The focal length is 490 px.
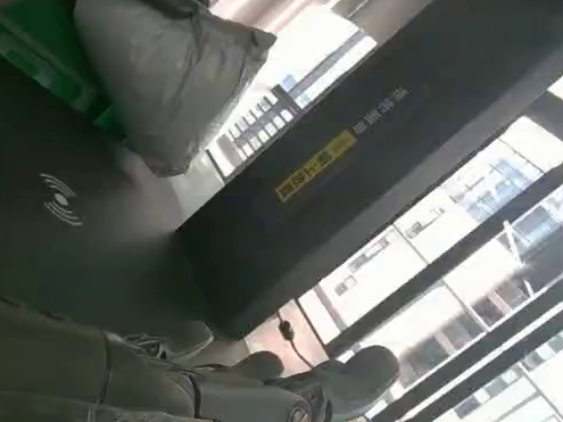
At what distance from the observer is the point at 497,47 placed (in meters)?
0.442

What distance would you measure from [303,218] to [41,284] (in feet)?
0.815

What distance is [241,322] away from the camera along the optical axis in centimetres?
46.0

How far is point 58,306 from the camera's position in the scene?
0.920ft

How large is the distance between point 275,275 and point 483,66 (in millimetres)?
261

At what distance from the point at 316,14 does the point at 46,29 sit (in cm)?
378.7

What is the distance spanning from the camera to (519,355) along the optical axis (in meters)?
2.525

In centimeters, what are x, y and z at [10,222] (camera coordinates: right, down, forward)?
(-16.8, 0.7, 29.8)

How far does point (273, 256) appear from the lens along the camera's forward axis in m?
0.468

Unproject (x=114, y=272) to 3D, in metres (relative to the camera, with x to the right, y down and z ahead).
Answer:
(-0.129, 0.048, 0.374)

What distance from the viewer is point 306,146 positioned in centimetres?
50.4

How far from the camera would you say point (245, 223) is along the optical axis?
0.500 m

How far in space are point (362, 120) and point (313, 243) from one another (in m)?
0.131

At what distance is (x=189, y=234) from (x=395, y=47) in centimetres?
28.9

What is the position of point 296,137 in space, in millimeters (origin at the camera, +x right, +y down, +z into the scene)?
(15, -76, 518)

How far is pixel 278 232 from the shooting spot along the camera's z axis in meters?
0.475

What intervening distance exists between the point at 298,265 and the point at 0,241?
25.3cm

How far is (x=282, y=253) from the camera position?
46.5cm
